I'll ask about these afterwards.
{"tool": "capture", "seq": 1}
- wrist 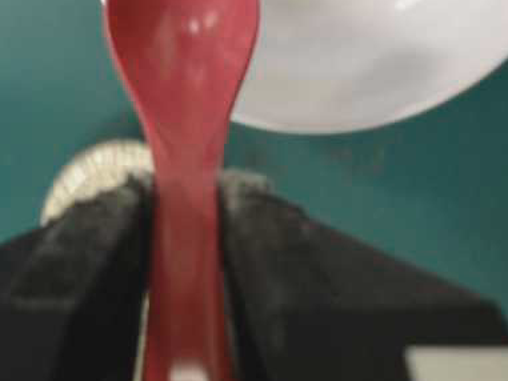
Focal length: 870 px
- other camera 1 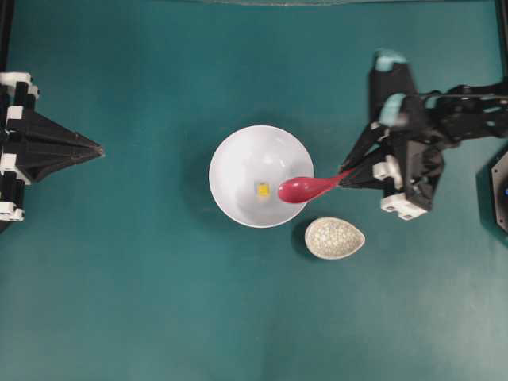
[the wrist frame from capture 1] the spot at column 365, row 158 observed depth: 0.310 m
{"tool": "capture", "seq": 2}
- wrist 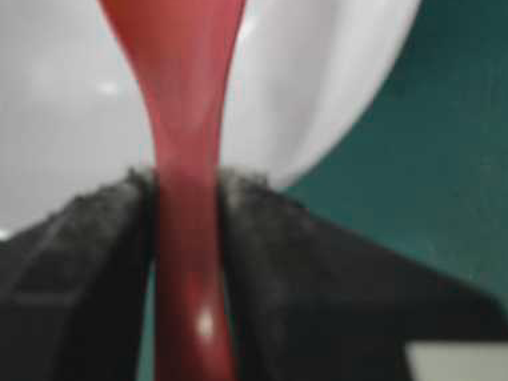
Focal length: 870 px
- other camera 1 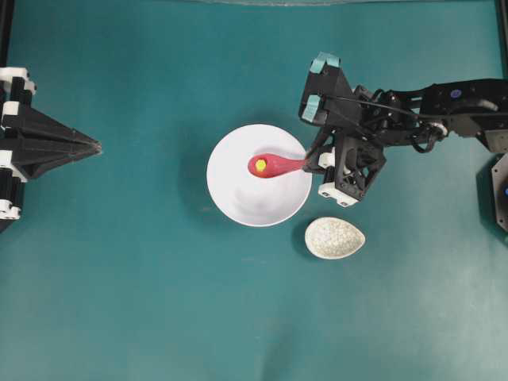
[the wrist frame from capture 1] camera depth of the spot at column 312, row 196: 0.313 m
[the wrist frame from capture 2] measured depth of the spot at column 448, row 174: 0.248 m
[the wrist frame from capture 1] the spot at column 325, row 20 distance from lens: 0.309 m
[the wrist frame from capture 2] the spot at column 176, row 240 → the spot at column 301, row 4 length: 0.098 m
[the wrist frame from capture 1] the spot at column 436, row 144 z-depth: 0.305 m
